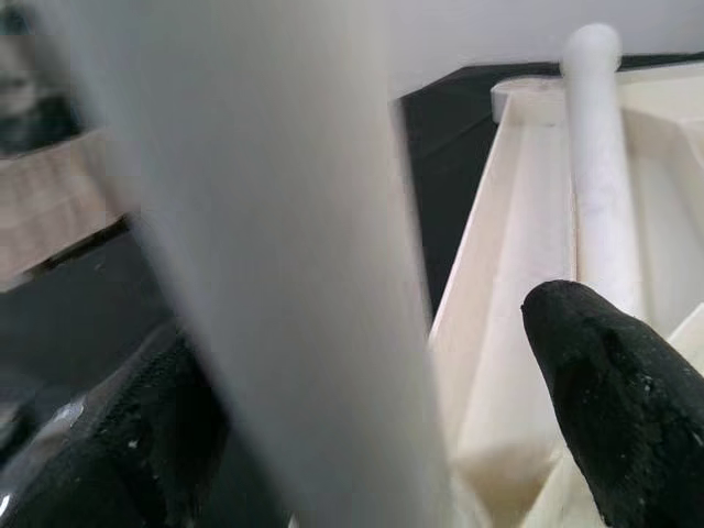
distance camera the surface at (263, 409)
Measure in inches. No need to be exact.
3 inches
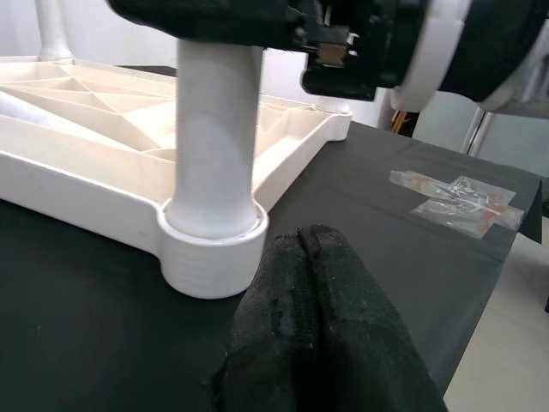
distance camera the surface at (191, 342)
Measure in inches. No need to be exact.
7 inches
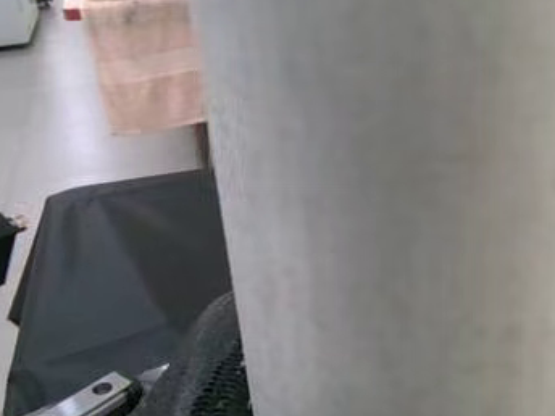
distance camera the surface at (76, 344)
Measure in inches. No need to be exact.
19 inches
